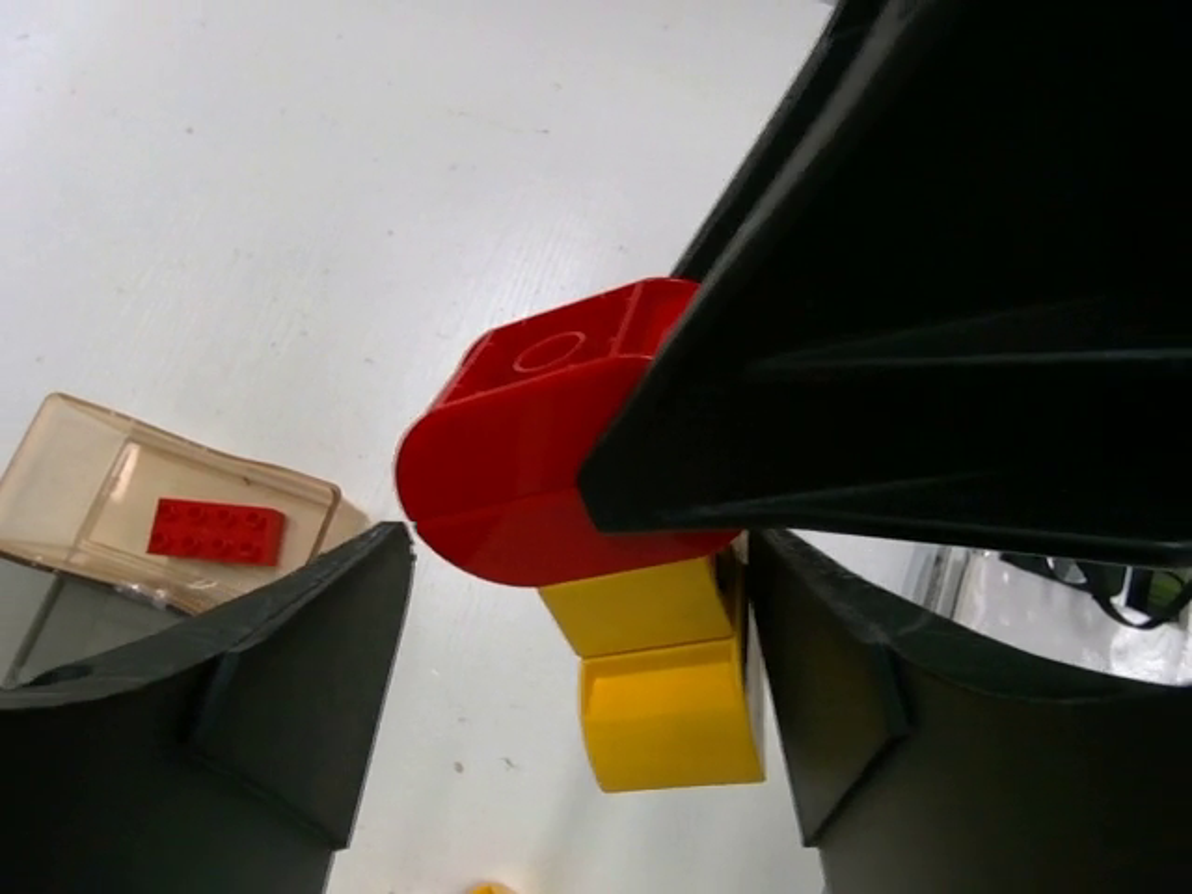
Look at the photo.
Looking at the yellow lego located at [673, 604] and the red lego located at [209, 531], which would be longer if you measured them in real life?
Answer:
red lego
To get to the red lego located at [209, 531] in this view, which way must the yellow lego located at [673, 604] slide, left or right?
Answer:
left
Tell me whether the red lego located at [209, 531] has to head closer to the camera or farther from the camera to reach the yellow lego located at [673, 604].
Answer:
closer
